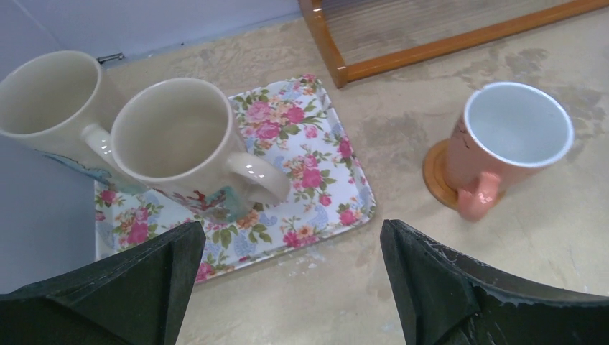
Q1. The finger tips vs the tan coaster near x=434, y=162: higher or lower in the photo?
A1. lower

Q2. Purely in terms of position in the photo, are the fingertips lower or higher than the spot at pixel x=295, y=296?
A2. higher

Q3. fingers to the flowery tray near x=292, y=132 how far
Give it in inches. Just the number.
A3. 9.7

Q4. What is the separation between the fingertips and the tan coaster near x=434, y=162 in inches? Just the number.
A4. 9.9

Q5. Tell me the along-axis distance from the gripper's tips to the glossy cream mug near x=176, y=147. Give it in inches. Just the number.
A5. 5.4

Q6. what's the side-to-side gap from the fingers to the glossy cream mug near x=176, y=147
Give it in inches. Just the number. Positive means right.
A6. -4.7

